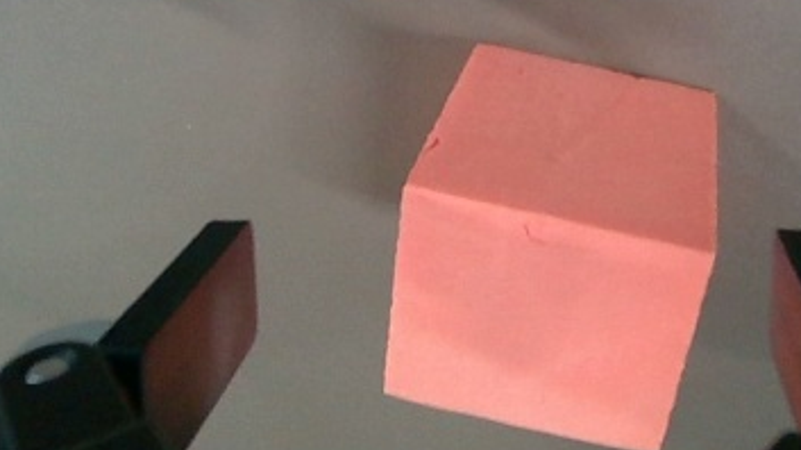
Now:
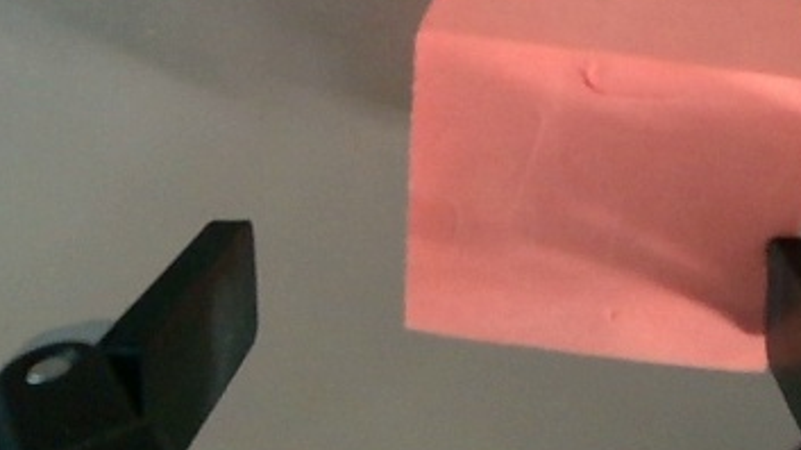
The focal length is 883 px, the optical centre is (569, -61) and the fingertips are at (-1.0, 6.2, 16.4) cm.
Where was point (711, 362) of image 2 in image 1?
[620, 443]
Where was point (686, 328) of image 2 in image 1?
[607, 424]
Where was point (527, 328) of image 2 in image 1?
[479, 404]
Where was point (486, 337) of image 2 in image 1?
[447, 406]
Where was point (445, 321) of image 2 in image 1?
[417, 392]
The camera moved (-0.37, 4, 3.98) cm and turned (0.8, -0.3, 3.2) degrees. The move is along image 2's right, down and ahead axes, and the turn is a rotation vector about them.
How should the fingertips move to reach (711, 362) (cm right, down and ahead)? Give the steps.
Same point in image 1: (620, 443)
Lens distortion: small
With the camera's turn undone = (620, 443) rotated by (-0.8, 0.3, -3.2) degrees = (654, 456)
Shift in y = 456 - 362 = 94 px
Pixels from centre = 456 - (-61) = 517 px
Depth = (focal length · move down - pixels from centre · move ahead) / shift = (883 · 4 - 517 · 3.98) / 94 = (3532 - 2057.66) / 94 = 1474.34 / 94 = 15.7 cm
Right of the camera = (x - centre x) · depth / focal length = (711 - 569) · 15.7 / 883 = 2.5 cm
Down from the camera = (y - centre y) · depth / focal length = (362 - (-61)) · 15.7 / 883 = 7.5 cm
From the fingertips = (right, down, depth) - fingertips = (2.5, 7.5, 15.7) - (-1.0, 6.2, 16.4) = (3.5, 1.3, -0.7) cm
Between the fingers? maybe
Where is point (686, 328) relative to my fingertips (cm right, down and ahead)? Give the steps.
Same point in image 1: (607, 424)
Lens distortion: small
With the camera's turn undone = (607, 424) rotated by (-0.8, 0.3, -3.2) degrees = (640, 437)
Shift in y = 437 - 328 = 109 px
Pixels from centre = 437 - (-61) = 498 px
Depth = (focal length · move down - pixels from centre · move ahead) / shift = (883 · 4 - 498 · 3.98) / 109 = (3532 - 1982.04) / 109 = 1549.96 / 109 = 14.2 cm
Right of the camera = (x - centre x) · depth / focal length = (686 - 569) · 14.2 / 883 = 1.9 cm
Down from the camera = (y - centre y) · depth / focal length = (328 - (-61)) · 14.2 / 883 = 6.3 cm
From the fingertips = (right, down, depth) - fingertips = (1.9, 6.3, 14.2) - (-1.0, 6.2, 16.4) = (2.9, 0.1, -2.2) cm
Between the fingers? maybe
